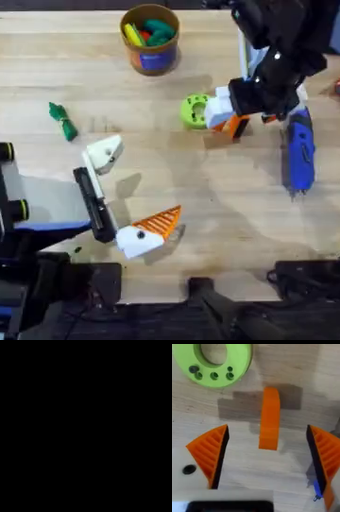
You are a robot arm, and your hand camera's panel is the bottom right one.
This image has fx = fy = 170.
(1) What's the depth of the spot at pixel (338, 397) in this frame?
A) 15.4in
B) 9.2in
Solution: B
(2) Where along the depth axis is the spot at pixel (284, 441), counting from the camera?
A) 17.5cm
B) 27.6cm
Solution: B
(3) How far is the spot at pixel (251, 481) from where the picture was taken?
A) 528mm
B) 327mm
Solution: B
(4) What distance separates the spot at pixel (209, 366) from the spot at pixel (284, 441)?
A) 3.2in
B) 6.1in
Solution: B
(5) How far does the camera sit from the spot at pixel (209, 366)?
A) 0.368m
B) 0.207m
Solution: B
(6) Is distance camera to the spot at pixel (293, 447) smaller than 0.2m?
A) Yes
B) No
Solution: B
